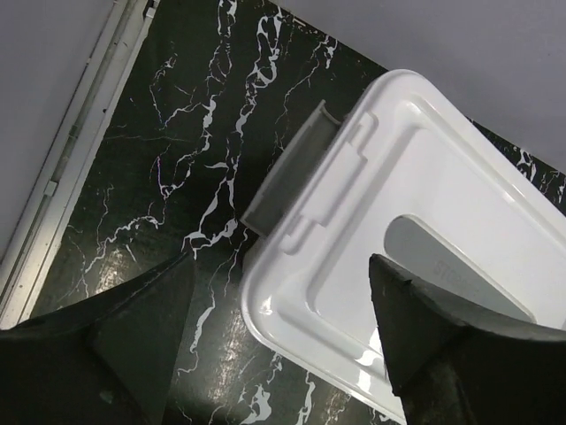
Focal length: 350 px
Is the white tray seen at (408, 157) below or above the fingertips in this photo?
Above.
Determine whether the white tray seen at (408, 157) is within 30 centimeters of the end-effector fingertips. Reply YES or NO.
YES.
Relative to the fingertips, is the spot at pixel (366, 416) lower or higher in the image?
Lower.
